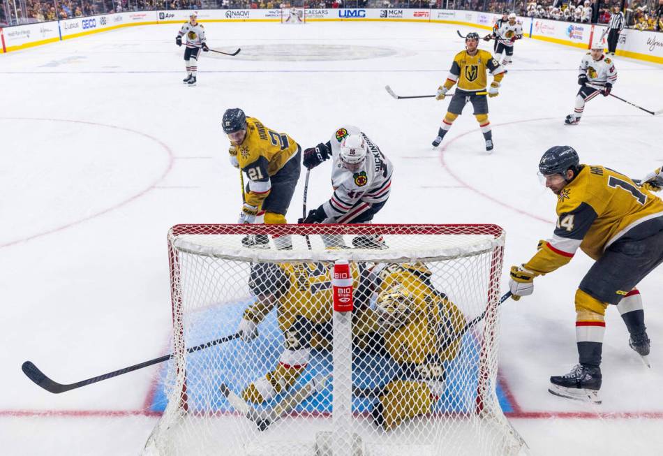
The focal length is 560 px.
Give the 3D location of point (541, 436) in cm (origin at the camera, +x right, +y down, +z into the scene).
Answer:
(87, 86, 229)

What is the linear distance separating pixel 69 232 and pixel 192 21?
23.3 ft

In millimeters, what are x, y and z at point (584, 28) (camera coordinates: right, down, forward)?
(6707, -5291, 14766)

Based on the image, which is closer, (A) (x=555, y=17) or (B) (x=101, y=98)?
(B) (x=101, y=98)

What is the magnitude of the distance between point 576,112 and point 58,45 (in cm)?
1412

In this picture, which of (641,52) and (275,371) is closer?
(275,371)

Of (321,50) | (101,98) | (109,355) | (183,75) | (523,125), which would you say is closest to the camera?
(109,355)

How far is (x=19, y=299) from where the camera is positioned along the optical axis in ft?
11.0

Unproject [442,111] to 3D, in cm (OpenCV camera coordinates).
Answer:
(167, -175, 837)

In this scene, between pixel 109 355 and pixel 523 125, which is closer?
pixel 109 355

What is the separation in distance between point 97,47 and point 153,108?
845cm

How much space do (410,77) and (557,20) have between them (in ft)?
26.2

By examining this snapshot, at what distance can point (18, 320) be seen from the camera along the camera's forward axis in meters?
3.14

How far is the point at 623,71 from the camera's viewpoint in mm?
11359

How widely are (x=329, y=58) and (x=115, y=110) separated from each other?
6299mm

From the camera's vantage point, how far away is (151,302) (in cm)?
330

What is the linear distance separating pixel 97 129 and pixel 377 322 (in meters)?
6.18

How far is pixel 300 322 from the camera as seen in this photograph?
7.23 ft

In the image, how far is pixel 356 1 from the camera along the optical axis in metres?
23.3

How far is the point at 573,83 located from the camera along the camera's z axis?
34.0 ft

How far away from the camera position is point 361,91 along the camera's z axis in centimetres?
955

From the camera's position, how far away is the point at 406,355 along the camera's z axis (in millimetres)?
2234

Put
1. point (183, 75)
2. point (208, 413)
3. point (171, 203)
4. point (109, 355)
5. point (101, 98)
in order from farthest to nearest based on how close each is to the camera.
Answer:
point (183, 75)
point (101, 98)
point (171, 203)
point (109, 355)
point (208, 413)
